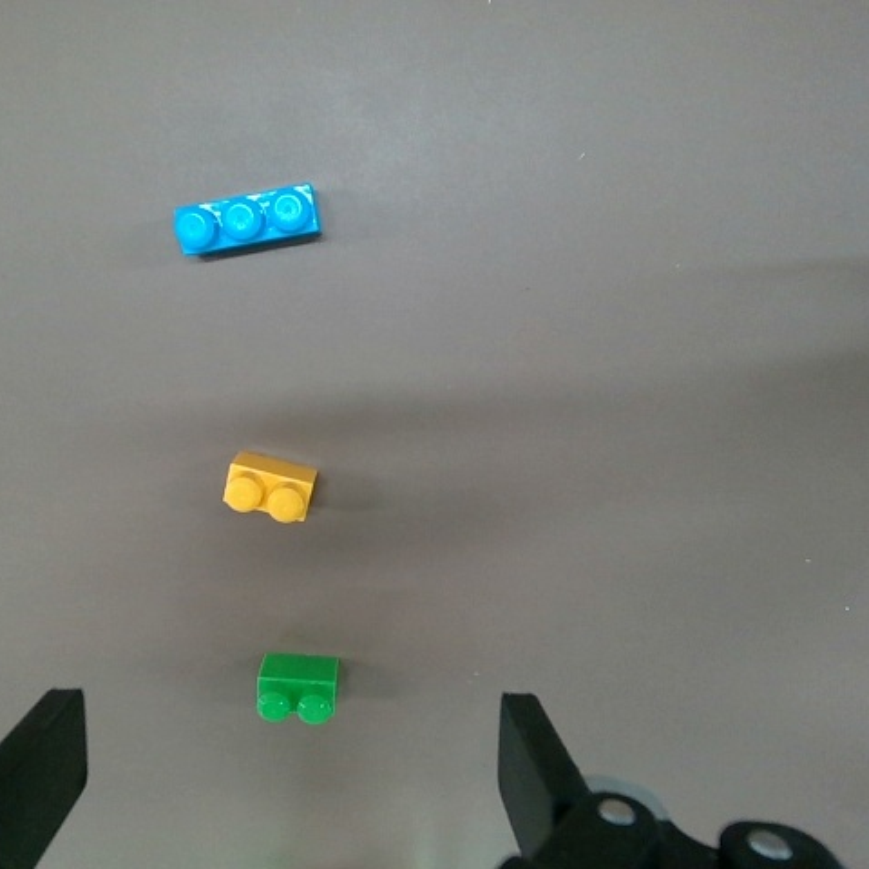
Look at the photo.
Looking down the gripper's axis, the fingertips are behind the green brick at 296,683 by 38 cm.
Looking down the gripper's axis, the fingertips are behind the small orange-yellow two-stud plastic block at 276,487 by 35 cm.
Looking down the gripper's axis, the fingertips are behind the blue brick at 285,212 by 31 cm.
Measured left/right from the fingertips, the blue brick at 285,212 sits 3 cm left.
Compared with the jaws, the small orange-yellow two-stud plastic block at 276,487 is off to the left.
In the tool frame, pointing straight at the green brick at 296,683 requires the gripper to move down.
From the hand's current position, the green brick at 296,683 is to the left.
